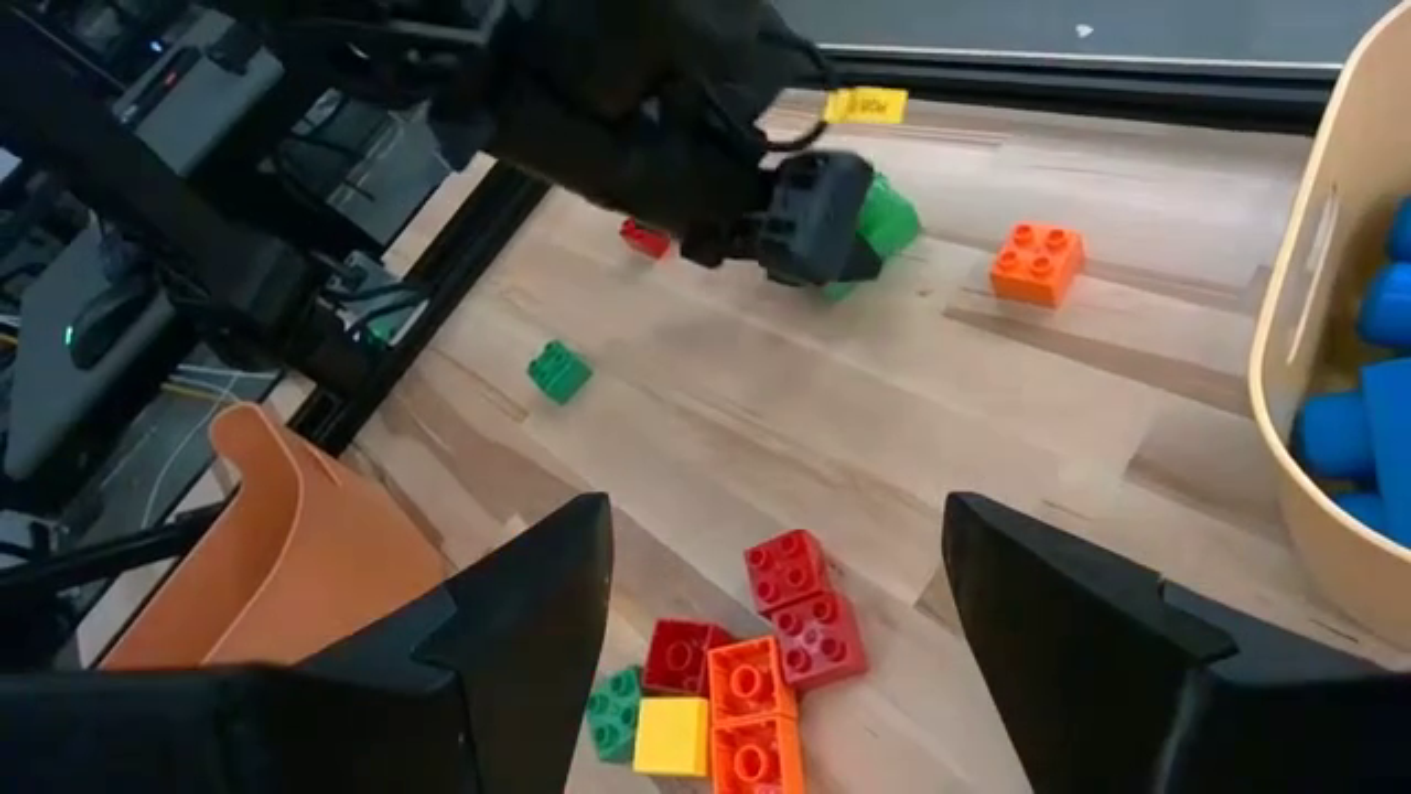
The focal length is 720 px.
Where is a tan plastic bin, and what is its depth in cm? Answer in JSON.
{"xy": [1310, 353], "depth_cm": 23.0}
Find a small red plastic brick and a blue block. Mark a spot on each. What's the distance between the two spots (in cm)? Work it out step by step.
Small red plastic brick: at (684, 638), depth ≈ 33.0 cm
Blue block: at (1330, 428), depth ≈ 21.7 cm
Difference across the image ≈ 22.7 cm
Depth difference = 33.0 - 21.7 = 11.3 cm
Total distance = √(difference across the image² + depth difference²) = √(22.7² + 11.3²) = 25.4 cm
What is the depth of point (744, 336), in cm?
43.4
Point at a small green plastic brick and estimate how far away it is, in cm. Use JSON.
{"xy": [561, 371], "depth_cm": 47.4}
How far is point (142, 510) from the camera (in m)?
2.60
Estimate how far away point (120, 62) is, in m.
2.59
